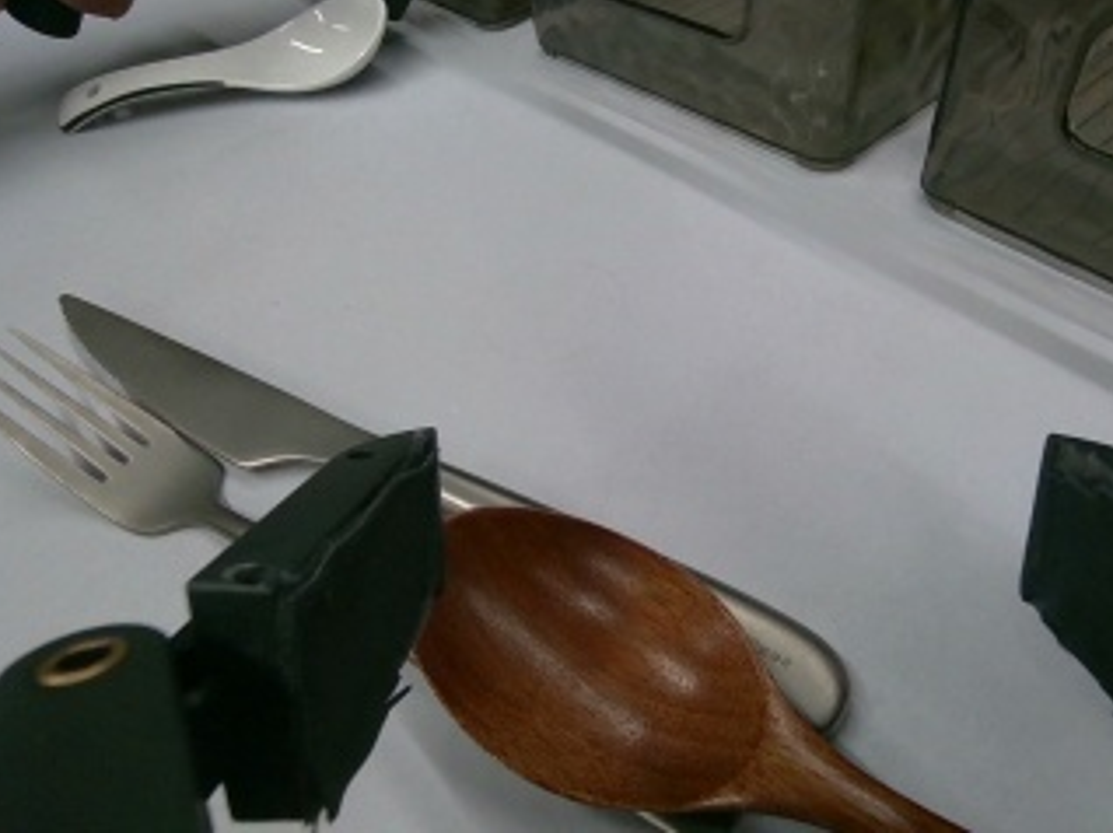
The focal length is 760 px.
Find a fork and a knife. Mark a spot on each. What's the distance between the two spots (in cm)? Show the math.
Fork: at (145, 477), depth ≈ 17.2 cm
Knife: at (243, 418), depth ≈ 18.0 cm
Difference across the image ≈ 2.3 cm
Depth difference = 18.0 − 17.2 = 0.8 cm
Distance = √(difference across the image² + depth difference²) = √(2.3² + 0.8²) = 2.4 cm
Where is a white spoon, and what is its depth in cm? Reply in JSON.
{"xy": [316, 54], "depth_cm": 29.8}
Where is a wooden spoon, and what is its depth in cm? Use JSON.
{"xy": [593, 670], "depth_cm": 12.2}
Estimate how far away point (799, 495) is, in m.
0.159
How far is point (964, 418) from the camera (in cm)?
16.9
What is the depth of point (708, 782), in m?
0.112
